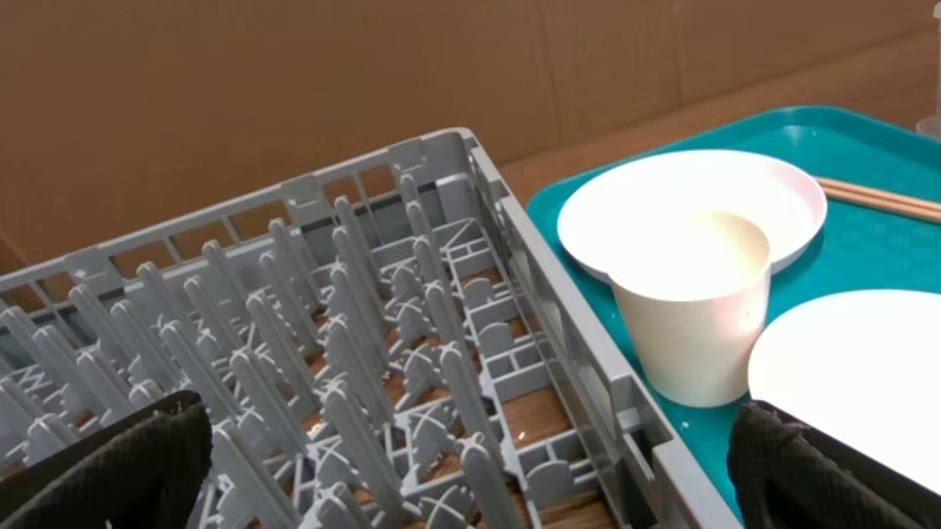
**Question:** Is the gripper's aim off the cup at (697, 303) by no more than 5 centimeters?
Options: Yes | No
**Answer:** No

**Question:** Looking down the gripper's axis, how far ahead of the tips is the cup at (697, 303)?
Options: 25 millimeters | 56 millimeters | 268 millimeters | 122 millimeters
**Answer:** 122 millimeters

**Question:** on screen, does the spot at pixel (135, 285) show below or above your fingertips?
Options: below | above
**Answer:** above

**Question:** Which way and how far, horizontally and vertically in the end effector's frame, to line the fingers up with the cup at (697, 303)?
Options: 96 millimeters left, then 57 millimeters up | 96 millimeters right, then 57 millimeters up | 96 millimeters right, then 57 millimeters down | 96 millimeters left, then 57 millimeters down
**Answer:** 96 millimeters right, then 57 millimeters down

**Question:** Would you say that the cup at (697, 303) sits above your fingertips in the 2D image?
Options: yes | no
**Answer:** yes

